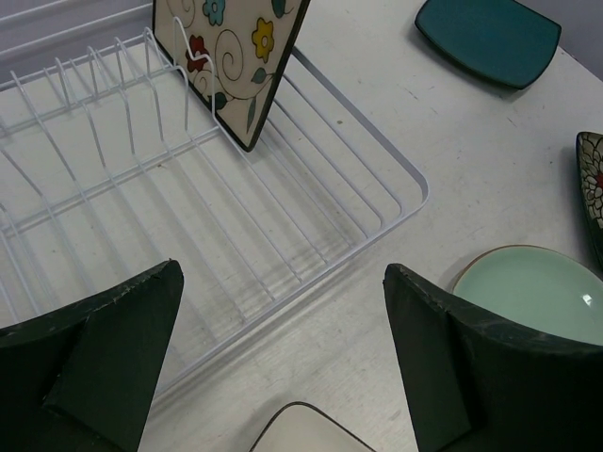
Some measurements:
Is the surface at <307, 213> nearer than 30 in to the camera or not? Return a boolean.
true
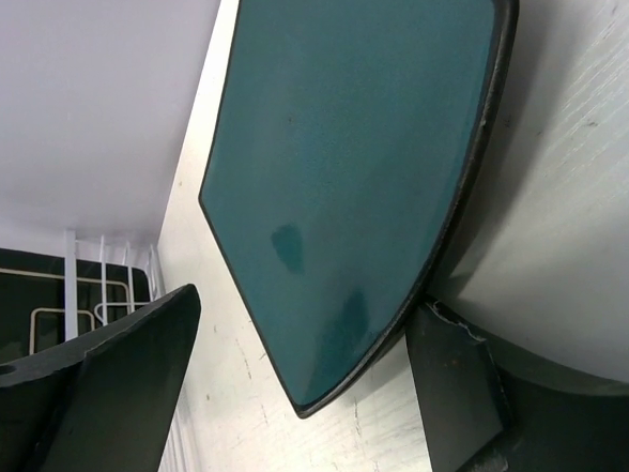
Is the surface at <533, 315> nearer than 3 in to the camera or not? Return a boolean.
false
